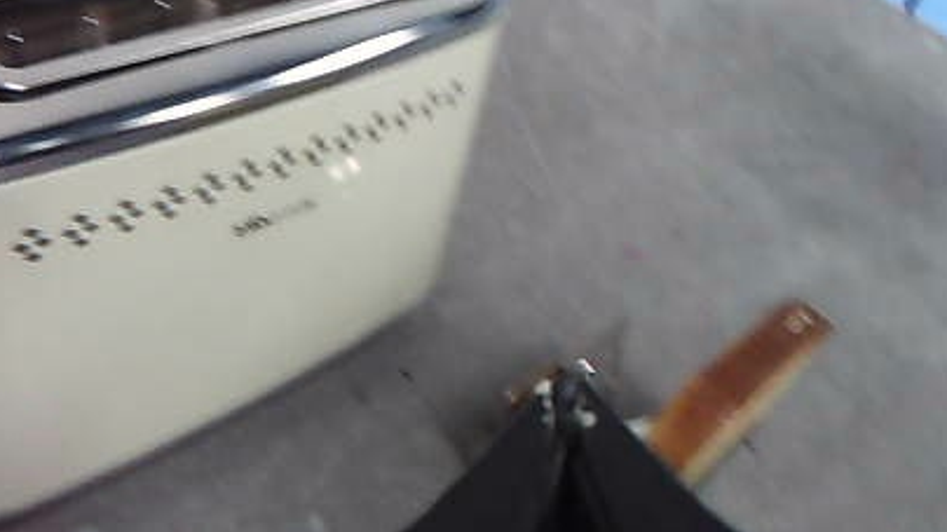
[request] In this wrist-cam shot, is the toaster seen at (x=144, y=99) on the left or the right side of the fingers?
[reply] left
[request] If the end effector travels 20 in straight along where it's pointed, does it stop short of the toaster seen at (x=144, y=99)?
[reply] no
